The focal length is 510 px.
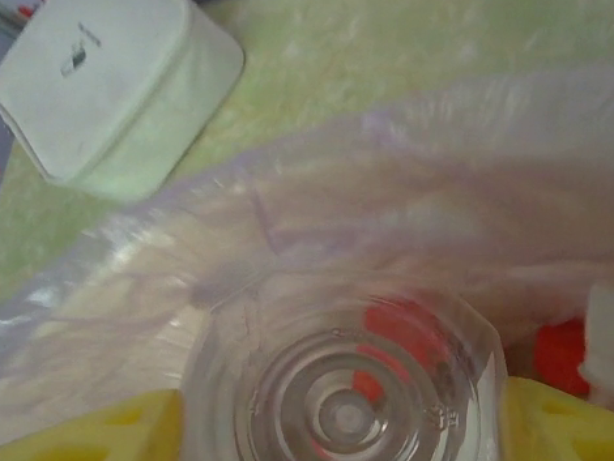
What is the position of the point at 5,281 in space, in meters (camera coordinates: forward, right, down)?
(0.656, -0.380, 0.064)

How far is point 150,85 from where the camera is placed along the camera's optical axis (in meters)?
0.477

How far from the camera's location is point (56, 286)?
120 mm

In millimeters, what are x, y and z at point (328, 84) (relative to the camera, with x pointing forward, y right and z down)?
(483, 21, -140)

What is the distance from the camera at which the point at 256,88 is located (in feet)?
1.732

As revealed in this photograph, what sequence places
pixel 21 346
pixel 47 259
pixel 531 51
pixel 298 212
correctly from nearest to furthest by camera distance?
pixel 298 212
pixel 21 346
pixel 531 51
pixel 47 259

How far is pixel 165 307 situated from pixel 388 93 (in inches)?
14.25

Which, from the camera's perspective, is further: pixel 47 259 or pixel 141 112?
pixel 47 259

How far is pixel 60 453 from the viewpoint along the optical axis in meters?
0.070

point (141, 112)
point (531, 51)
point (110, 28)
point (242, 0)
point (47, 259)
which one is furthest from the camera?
point (47, 259)

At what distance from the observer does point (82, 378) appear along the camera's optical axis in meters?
0.141

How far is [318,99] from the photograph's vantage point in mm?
485

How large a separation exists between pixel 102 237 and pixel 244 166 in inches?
1.42

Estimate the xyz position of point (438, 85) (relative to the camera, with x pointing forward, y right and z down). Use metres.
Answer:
(0.426, 0.112, -0.124)

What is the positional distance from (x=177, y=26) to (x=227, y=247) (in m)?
0.418

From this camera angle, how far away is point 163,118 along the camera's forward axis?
50.6cm

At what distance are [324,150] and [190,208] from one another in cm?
3.2

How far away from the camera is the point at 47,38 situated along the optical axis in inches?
22.79

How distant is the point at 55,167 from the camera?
1.659ft

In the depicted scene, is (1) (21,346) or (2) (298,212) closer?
(2) (298,212)

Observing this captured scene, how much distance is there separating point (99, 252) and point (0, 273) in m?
0.653

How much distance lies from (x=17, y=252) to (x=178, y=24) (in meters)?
0.381

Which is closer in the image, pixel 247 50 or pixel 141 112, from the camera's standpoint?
pixel 141 112
